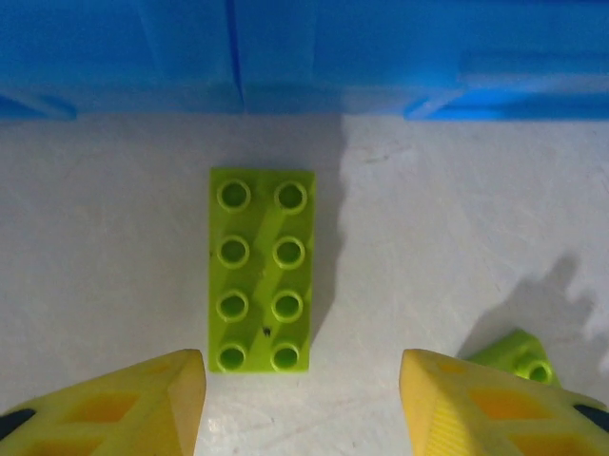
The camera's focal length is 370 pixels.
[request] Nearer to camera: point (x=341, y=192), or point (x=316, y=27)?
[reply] point (x=316, y=27)
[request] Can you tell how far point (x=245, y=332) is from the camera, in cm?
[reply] 11.4 centimeters
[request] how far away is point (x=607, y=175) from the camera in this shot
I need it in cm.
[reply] 13.0 centimeters
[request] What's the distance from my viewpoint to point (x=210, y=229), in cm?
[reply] 11.0 centimeters
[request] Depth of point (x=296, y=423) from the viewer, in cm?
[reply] 12.9 centimeters
